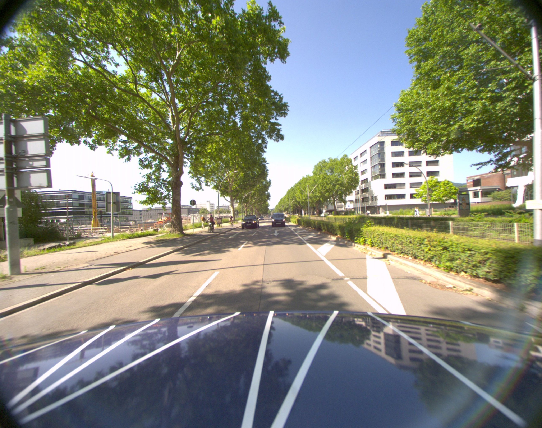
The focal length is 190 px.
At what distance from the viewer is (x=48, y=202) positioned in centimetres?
1928

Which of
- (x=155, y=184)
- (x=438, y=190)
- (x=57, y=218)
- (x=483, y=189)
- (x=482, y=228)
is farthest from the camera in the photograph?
(x=483, y=189)

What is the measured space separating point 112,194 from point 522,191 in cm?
5547

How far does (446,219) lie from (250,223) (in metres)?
17.6

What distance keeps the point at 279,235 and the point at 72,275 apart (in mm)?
12633

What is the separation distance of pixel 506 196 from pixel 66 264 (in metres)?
87.2

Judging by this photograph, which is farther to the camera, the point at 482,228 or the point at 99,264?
the point at 482,228

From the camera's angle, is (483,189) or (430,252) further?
(483,189)

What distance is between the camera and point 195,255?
8859 mm

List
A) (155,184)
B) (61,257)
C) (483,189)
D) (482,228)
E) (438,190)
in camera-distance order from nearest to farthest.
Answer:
(61,257) → (482,228) → (155,184) → (438,190) → (483,189)

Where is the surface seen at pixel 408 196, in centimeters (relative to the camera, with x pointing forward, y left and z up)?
(5841, -4201, 605)

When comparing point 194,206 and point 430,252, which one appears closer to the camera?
point 430,252

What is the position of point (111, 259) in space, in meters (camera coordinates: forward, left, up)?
(7.91, 6.67, -1.82)

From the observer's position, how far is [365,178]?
67.2 metres

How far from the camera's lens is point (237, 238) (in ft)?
48.5

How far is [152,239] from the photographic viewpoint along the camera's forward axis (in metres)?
14.3

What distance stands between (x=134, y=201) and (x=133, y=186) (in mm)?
2275

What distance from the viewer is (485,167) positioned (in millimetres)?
19795

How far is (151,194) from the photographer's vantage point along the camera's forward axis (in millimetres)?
14379

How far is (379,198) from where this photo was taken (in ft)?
194

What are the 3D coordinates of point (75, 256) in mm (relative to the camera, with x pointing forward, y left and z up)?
(8674, 8945, -1841)

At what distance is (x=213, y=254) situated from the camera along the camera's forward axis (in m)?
8.87

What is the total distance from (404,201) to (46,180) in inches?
2789
